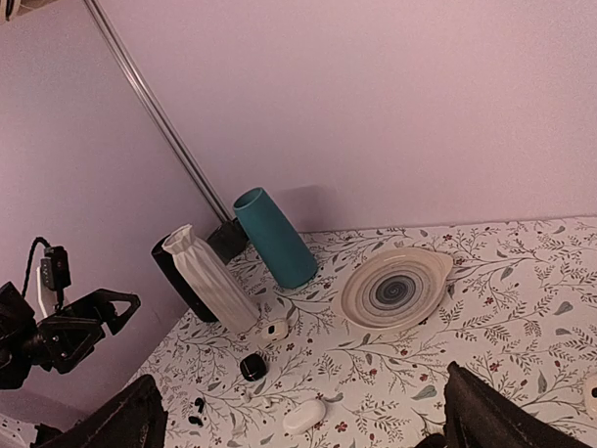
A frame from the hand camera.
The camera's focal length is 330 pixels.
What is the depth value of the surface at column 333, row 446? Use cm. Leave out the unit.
37.0

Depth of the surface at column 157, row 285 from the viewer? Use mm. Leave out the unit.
853

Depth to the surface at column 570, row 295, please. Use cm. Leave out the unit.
35.5

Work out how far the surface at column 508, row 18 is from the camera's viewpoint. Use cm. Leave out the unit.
33.5

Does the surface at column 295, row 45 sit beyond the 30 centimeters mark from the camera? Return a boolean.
true

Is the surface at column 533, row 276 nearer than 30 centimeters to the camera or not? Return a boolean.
false

